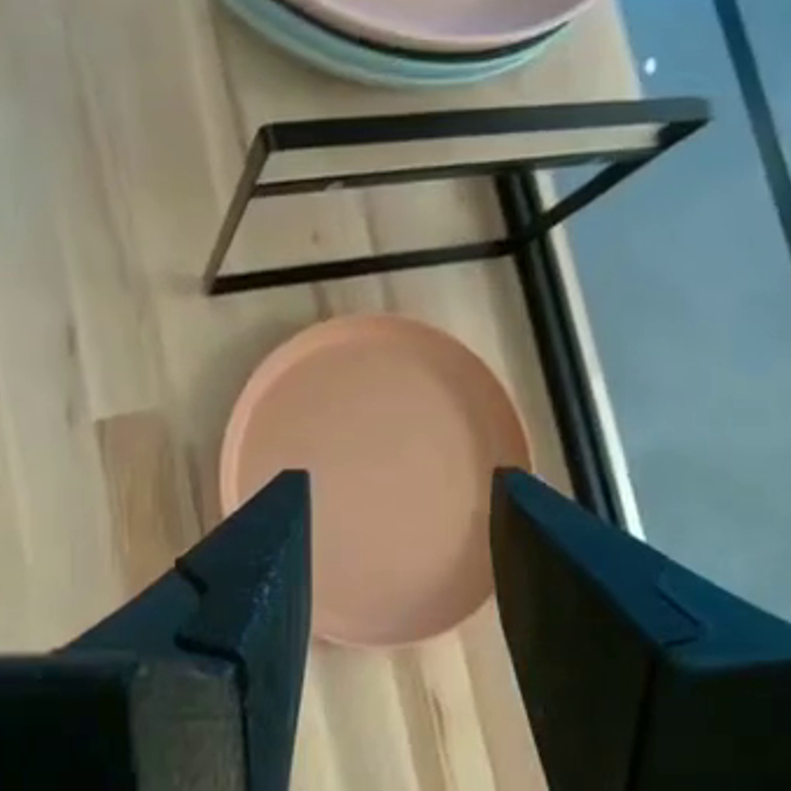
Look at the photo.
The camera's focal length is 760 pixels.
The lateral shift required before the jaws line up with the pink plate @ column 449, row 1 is 3 centimetres to the right.
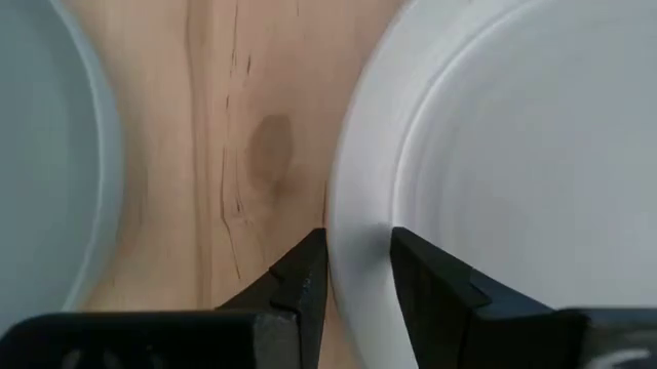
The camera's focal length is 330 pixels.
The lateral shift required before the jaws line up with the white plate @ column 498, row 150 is 4 centimetres to the right.
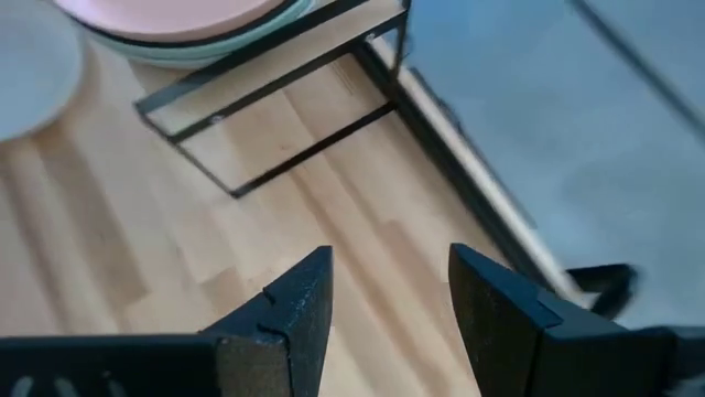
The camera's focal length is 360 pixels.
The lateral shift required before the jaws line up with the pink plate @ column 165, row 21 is 13 centimetres to the left.
